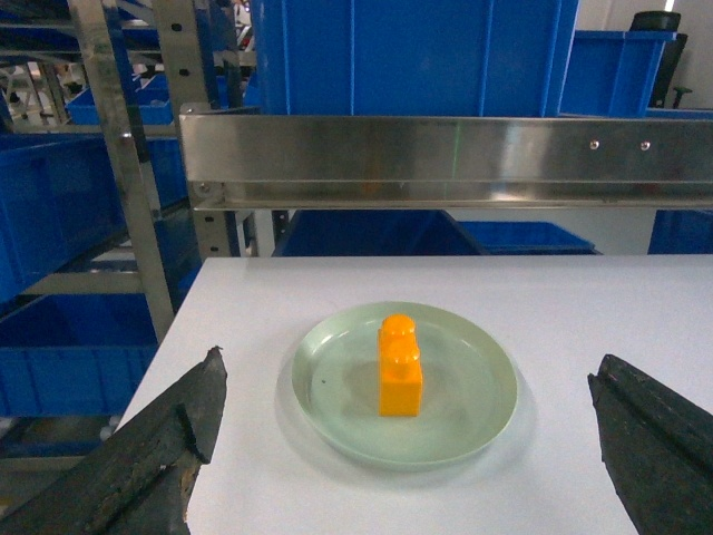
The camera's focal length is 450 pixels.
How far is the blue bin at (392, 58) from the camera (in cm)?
45.6
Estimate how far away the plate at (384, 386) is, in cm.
35.1
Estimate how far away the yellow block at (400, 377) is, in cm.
33.9
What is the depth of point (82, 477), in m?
0.067
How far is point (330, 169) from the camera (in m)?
0.480
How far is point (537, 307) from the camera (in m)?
0.483
